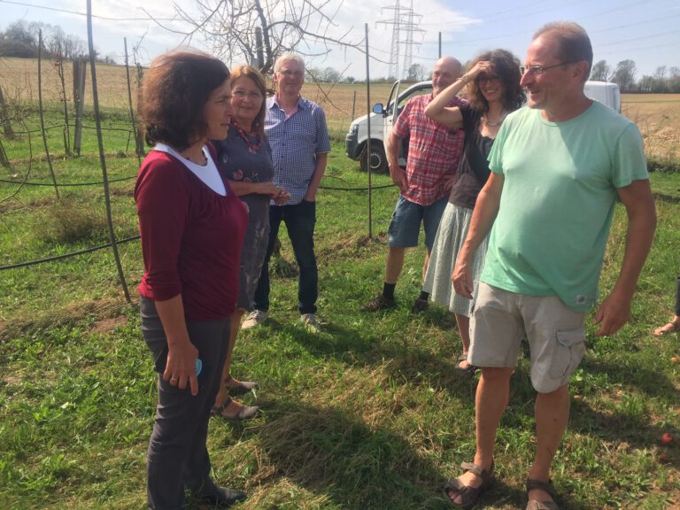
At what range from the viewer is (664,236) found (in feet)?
19.5

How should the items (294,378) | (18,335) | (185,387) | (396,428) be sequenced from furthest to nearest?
1. (18,335)
2. (294,378)
3. (396,428)
4. (185,387)

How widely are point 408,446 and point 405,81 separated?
29.9ft

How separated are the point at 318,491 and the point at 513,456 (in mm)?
927

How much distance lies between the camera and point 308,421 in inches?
101

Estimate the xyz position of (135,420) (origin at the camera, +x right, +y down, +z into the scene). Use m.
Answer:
(-1.05, 0.85, 2.65)

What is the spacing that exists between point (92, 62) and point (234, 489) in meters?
2.96

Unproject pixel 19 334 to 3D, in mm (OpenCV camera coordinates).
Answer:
(-2212, 548, 3576)

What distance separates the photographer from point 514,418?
2.66m

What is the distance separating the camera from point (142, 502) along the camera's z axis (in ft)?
6.86

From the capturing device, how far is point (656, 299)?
14.1ft

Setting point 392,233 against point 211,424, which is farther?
point 392,233

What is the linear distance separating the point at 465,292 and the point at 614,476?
1.05 meters

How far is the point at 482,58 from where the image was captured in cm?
276

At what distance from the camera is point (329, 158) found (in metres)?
12.7

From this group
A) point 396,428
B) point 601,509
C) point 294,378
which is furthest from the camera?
point 294,378

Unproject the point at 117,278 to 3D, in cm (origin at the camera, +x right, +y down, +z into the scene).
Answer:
(-199, 21, 463)

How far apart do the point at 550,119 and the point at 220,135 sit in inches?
45.0

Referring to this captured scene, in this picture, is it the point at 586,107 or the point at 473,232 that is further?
the point at 473,232

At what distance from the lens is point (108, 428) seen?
102 inches

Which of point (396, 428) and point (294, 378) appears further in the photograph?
point (294, 378)

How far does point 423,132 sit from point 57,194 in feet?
17.3

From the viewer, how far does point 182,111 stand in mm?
1530
